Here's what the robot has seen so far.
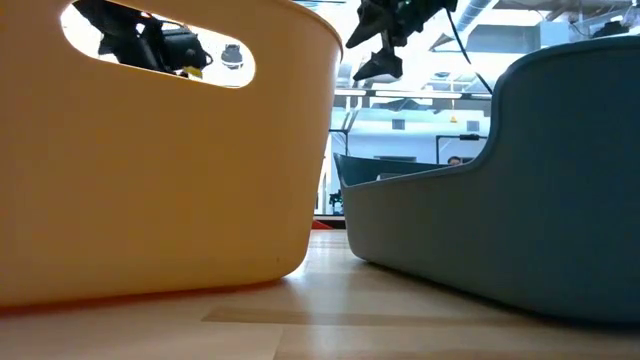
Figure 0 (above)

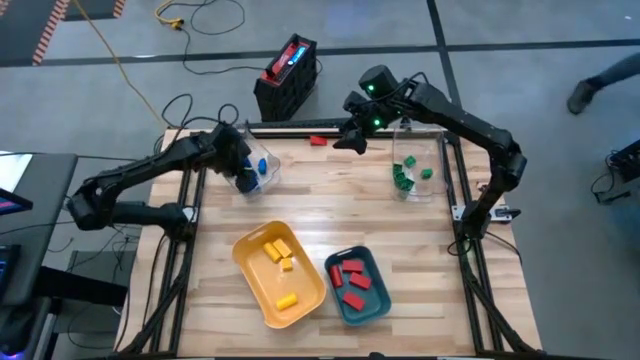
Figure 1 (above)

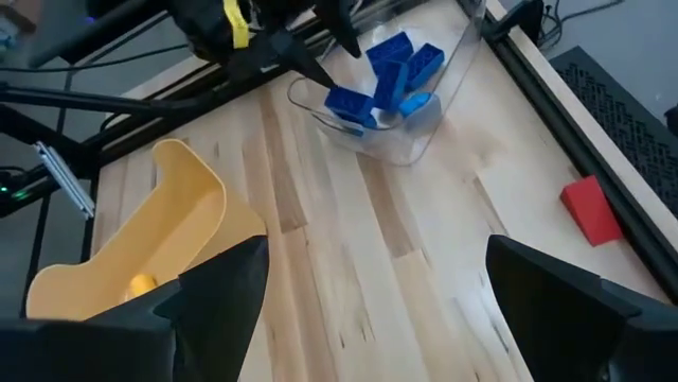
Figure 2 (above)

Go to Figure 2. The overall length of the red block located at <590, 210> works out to 6.6 cm.
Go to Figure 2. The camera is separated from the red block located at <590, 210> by 33.6 cm.
